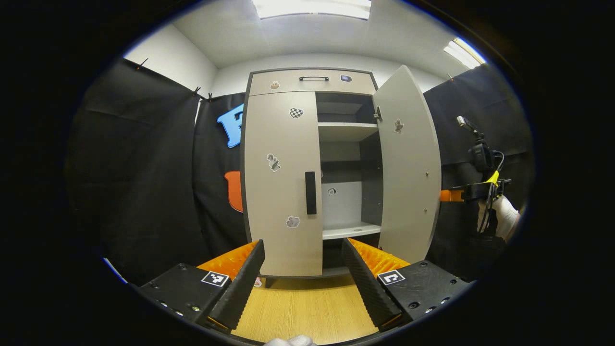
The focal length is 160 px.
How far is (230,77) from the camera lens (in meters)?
1.31

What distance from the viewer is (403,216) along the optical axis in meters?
0.39

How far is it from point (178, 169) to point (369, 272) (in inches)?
41.66

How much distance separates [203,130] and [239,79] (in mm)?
953

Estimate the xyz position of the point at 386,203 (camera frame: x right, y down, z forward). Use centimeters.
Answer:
(29.9, 11.8, 50.2)

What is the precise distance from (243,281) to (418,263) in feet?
0.40

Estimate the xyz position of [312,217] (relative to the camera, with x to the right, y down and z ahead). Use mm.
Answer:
(25, 164, 513)

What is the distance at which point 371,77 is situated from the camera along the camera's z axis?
517 mm

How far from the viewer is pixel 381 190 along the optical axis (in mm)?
555

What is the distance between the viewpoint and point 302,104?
51.0 cm

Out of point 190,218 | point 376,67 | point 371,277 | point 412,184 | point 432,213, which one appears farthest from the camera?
point 376,67

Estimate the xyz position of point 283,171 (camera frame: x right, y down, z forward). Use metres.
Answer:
(-0.071, -0.016, 0.503)

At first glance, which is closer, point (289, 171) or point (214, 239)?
point (289, 171)

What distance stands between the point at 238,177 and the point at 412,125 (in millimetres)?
960

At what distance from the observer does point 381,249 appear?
49.5cm

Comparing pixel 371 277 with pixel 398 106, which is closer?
pixel 371 277

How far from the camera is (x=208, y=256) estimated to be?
79.8cm

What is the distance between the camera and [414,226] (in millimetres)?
324

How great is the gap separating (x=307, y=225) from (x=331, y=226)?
25.8 cm

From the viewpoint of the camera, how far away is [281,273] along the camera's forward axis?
1.692ft

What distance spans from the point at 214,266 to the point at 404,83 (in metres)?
0.55

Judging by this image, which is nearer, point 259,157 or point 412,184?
point 412,184

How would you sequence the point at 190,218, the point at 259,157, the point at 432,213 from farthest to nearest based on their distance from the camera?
1. the point at 190,218
2. the point at 259,157
3. the point at 432,213
